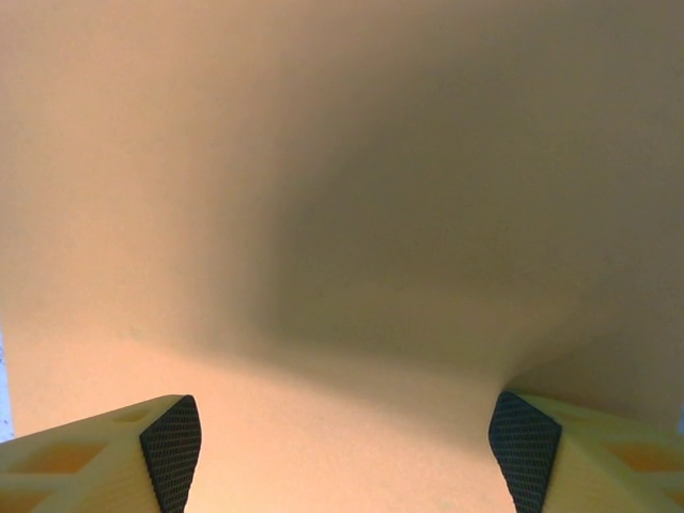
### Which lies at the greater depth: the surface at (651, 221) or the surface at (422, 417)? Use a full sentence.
Seen from the camera, of the surface at (651, 221) and the surface at (422, 417) the further one is the surface at (422, 417).

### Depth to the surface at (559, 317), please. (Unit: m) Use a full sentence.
The surface at (559, 317) appears at a camera distance of 0.085 m.

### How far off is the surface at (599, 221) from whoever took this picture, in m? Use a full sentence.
The camera sees the surface at (599, 221) at a depth of 0.080 m.

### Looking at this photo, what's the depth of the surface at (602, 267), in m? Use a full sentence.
The camera is separated from the surface at (602, 267) by 0.081 m.

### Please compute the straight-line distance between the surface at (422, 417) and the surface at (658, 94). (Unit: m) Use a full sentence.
Going straight from the surface at (422, 417) to the surface at (658, 94) covers 0.081 m.

